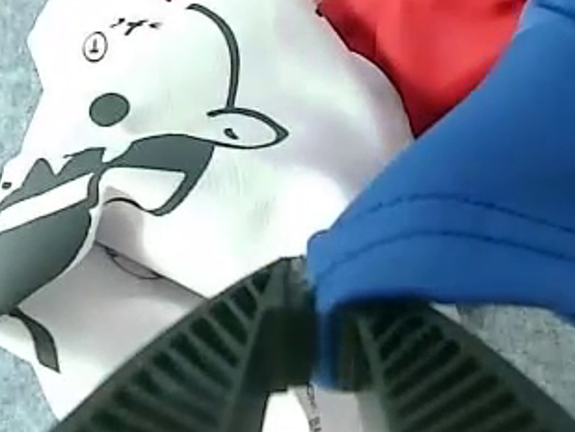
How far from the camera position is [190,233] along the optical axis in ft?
0.731

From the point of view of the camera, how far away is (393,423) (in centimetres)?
9.8

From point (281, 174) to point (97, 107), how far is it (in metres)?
0.056

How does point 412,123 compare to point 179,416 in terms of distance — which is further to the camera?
point 412,123

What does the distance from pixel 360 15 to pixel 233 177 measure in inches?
3.14

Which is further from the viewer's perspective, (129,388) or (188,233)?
(188,233)

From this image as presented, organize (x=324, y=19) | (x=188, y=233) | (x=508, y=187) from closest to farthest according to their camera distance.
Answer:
(x=508, y=187), (x=188, y=233), (x=324, y=19)

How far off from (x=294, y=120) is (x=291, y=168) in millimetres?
16

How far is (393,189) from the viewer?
0.422ft

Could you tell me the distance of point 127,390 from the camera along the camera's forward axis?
0.104 m

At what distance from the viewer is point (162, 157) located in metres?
0.227

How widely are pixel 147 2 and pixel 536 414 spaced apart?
25.6 cm

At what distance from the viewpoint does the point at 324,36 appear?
0.249m

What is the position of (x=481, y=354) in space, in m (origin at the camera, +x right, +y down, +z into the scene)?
(0.024, 0.017, 0.106)

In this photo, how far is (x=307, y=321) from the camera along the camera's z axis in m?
0.124

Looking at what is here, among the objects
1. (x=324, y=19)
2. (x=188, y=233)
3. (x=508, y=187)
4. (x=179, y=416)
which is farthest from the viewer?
(x=324, y=19)

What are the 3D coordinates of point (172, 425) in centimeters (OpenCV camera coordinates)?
(-1.3, 2.3, 9.8)

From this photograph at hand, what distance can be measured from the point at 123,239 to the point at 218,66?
56mm

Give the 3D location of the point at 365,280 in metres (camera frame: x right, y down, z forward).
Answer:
(0.011, 0.009, 0.121)

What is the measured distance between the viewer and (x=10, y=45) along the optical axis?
0.405 m

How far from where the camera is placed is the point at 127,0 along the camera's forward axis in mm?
321

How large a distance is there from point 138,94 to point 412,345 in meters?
0.150
